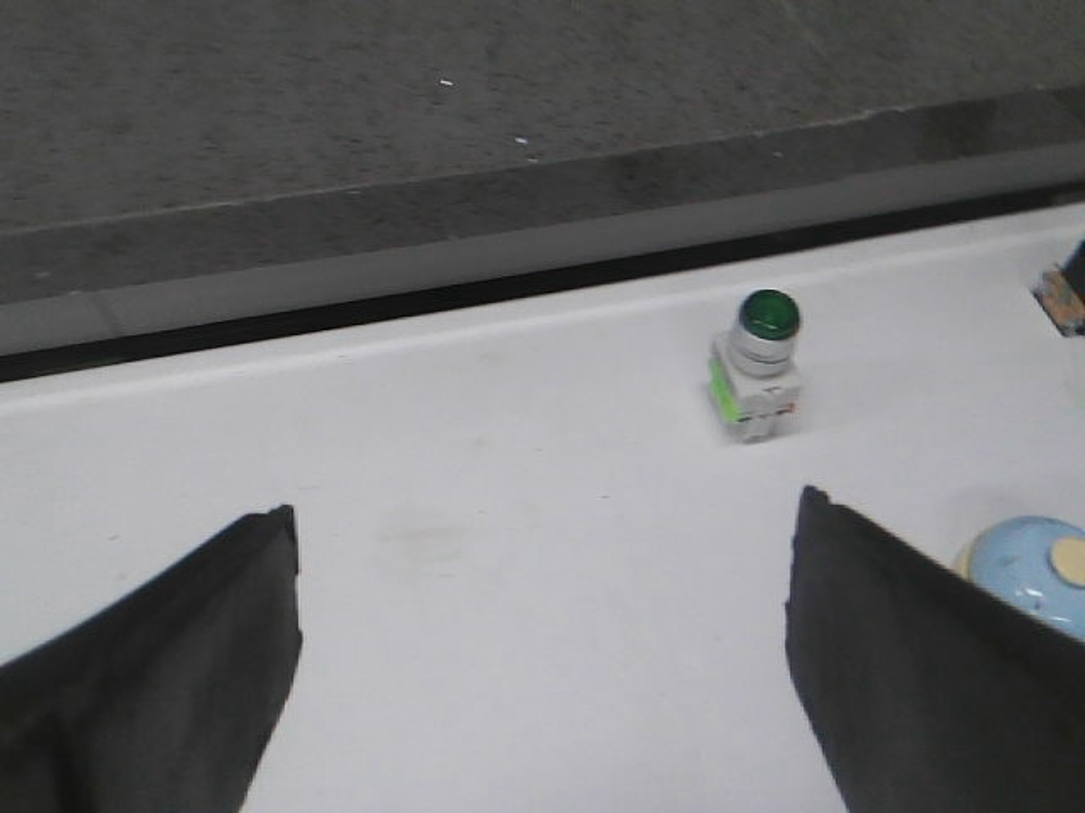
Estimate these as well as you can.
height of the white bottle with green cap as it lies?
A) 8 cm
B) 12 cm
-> A) 8 cm
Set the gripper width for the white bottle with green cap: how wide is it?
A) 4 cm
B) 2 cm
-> A) 4 cm
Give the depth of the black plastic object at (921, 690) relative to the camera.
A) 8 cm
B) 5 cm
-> A) 8 cm
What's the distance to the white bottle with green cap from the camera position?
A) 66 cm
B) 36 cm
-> B) 36 cm
